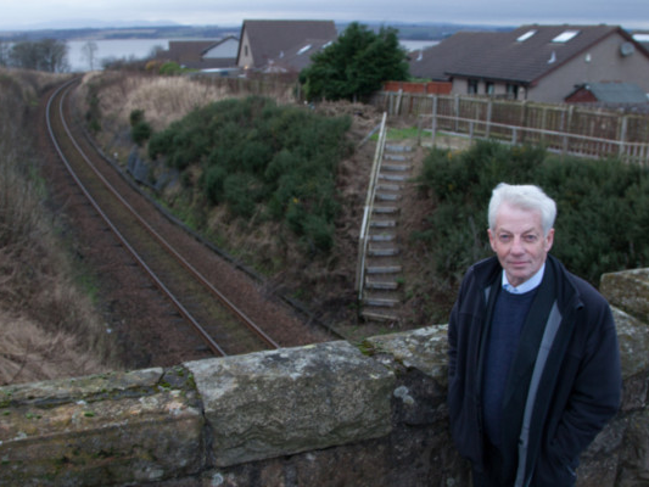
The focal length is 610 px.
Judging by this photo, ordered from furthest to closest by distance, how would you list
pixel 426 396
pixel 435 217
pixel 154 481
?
1. pixel 435 217
2. pixel 426 396
3. pixel 154 481

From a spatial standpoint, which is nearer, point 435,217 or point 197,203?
point 435,217

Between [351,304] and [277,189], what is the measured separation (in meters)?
5.98

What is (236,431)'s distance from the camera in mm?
2139

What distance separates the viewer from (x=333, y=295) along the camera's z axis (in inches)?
555

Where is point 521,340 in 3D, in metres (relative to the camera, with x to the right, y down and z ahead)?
(0.71, 0.35, 2.18)

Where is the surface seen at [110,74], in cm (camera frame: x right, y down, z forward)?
(-1598, -1258, 4570)

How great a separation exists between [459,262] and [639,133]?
5902 mm

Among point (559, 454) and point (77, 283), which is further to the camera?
point (77, 283)

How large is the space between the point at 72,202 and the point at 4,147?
19.1 ft

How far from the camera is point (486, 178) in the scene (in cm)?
1368

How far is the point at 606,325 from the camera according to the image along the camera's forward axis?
2.17 m

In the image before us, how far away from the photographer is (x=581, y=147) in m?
15.5

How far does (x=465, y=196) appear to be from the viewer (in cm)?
1445

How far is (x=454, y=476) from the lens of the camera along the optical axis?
8.62ft

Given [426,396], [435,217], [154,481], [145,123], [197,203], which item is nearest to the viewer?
[154,481]

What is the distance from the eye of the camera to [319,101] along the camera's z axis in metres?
25.4

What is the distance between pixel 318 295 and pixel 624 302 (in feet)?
38.3

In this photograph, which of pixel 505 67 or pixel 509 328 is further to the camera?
pixel 505 67

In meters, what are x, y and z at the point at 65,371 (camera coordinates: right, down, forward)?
(-3.42, 1.69, 8.08)

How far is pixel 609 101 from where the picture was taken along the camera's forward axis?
90.4ft

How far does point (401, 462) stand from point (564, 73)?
32683 mm

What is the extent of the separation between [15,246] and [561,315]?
11.8m
